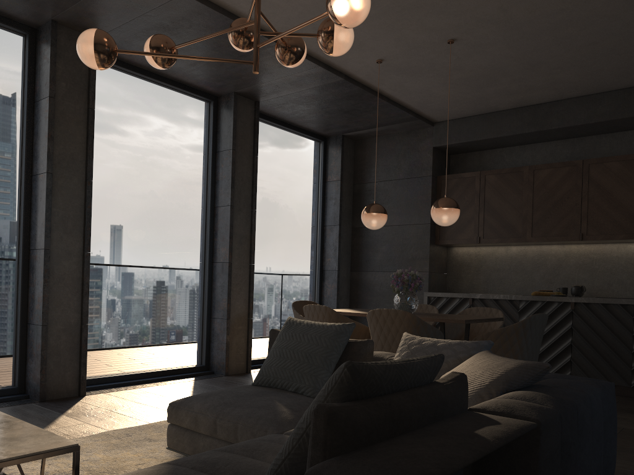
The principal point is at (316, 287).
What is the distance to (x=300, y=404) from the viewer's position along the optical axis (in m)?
2.78

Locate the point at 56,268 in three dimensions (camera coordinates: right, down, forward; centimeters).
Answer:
(-210, -15, 439)

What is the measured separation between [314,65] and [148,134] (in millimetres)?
1730

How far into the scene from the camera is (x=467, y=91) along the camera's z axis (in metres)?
5.67

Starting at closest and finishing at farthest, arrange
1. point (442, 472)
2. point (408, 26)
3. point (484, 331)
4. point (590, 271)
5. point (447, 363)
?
point (442, 472)
point (447, 363)
point (408, 26)
point (484, 331)
point (590, 271)

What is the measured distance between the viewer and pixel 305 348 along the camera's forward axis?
3.10m

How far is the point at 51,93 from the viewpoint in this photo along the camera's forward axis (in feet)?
14.1

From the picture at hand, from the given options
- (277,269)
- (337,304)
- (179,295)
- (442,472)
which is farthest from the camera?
(337,304)

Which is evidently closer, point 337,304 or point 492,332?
point 492,332

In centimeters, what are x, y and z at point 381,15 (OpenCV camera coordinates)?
(49, -207, 416)

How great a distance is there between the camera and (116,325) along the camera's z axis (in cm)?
511

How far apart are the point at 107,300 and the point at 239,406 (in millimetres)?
2799

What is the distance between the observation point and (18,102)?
439 cm

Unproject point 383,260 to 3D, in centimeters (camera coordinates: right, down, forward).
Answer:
(88, -36, 719)

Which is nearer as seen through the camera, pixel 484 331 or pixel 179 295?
pixel 484 331

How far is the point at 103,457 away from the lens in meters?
2.94

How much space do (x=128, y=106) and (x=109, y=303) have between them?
1.86 m

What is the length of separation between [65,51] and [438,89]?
351 cm

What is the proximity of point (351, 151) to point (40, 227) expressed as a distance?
4.34 m

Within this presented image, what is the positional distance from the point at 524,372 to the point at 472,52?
3.53 meters

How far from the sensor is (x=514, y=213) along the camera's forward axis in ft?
20.5

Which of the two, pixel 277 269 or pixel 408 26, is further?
pixel 277 269

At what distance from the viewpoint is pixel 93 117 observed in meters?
4.57
